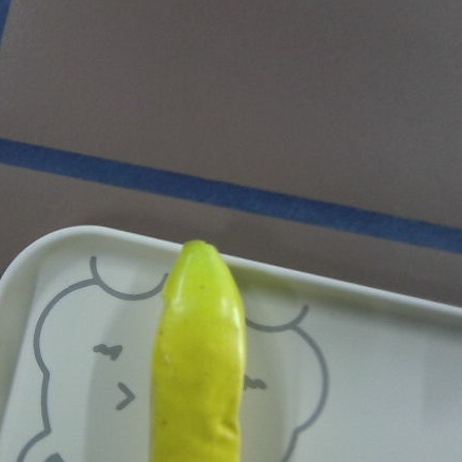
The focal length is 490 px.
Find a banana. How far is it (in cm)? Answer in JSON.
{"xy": [199, 345], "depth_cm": 15.6}
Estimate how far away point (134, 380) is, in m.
0.186
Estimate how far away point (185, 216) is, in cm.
19.4
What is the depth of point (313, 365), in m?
0.188
